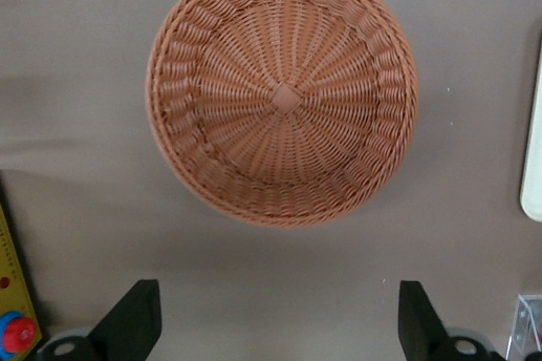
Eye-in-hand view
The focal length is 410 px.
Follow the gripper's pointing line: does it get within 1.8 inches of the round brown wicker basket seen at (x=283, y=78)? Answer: nope
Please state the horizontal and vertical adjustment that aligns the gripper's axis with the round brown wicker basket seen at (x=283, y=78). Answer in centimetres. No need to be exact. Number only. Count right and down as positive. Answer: (-2, -9)
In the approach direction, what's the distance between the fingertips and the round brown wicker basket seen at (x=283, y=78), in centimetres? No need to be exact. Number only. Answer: 33
